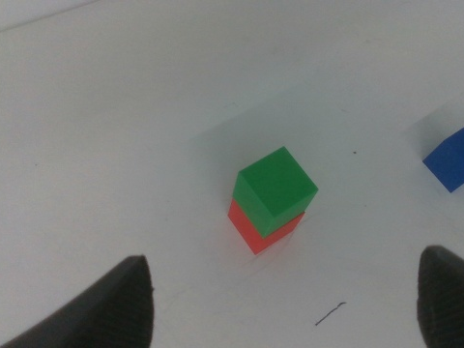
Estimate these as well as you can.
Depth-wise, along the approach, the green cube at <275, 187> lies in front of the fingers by 22.7 centimeters.
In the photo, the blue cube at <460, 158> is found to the right of the gripper.
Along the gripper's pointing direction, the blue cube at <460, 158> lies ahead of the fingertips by 36.2 centimeters.
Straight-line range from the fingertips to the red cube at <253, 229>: 28.8 centimeters.
